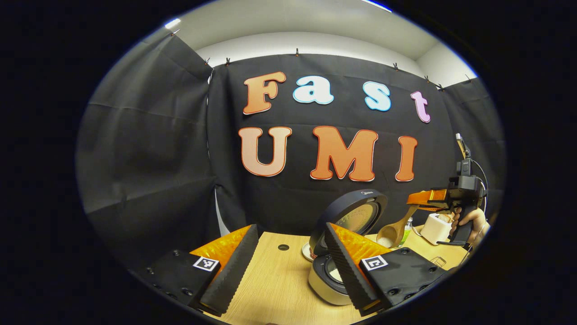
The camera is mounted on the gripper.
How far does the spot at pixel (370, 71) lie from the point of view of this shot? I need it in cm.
66.5 centimetres
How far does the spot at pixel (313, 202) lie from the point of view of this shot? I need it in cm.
80.6 centimetres
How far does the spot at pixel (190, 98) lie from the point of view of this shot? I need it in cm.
69.0 centimetres
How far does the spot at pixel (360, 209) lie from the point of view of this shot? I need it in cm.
33.1 centimetres
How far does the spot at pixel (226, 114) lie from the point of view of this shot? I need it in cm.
91.4 centimetres
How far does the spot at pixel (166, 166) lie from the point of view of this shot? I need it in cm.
53.1 centimetres
